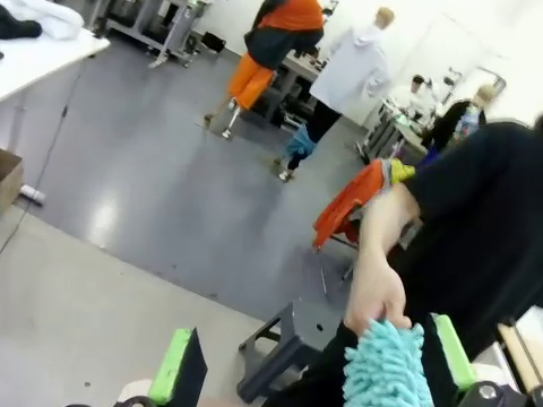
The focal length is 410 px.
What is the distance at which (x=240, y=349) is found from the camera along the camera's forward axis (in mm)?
1854

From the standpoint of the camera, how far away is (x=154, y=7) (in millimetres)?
4762

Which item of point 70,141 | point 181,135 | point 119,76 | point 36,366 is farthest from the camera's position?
point 119,76

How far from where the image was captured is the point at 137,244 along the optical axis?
2101 millimetres

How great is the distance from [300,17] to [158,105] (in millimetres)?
1505

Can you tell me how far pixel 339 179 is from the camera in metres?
4.493

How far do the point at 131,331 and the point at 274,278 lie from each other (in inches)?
41.19

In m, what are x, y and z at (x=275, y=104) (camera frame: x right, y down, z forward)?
(0.041, -1.153, 4.649)

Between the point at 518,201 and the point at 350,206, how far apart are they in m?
1.979

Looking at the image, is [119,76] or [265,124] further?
[265,124]

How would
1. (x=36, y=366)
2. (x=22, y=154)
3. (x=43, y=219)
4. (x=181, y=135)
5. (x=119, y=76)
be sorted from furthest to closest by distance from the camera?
(x=119, y=76), (x=181, y=135), (x=22, y=154), (x=43, y=219), (x=36, y=366)

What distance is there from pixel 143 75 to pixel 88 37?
104.68 inches

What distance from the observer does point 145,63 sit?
4.329 m

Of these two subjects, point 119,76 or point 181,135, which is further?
point 119,76

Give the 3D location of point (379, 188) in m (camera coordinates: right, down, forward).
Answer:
(0.696, -0.102, 2.563)

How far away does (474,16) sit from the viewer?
18.255 ft

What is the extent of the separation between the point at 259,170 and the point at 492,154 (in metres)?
2.977

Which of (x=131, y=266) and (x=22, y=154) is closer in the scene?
(x=131, y=266)

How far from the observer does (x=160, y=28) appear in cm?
492.7

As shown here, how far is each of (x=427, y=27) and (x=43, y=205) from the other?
6007 millimetres

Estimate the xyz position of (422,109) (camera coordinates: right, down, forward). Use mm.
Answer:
(2116, -1349, 5379)

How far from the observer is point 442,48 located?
19.287 feet

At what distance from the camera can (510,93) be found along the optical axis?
197.40 inches
